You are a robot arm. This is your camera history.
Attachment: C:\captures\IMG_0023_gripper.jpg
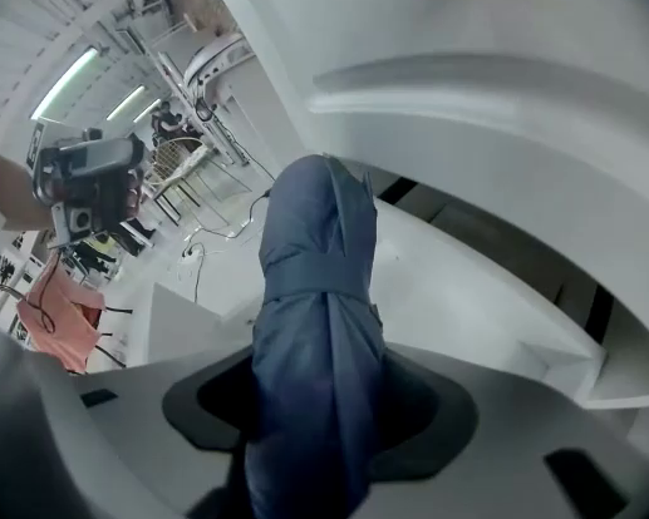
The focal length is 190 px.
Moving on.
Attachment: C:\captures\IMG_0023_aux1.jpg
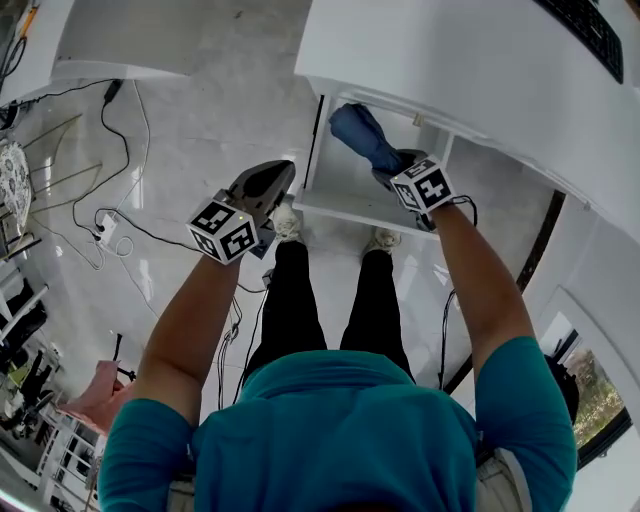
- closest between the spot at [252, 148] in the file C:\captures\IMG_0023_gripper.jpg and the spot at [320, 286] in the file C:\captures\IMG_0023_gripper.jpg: The spot at [320, 286] in the file C:\captures\IMG_0023_gripper.jpg.
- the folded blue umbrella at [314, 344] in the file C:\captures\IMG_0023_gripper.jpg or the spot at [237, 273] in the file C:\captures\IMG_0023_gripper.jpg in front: The folded blue umbrella at [314, 344] in the file C:\captures\IMG_0023_gripper.jpg.
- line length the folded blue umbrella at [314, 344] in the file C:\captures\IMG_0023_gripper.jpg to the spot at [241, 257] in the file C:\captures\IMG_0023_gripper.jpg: 41 inches.
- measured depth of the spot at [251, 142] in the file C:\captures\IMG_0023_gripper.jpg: 31 inches.
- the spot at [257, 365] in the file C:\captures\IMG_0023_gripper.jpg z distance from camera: 3 inches.
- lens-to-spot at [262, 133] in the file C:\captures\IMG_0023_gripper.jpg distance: 25 inches.
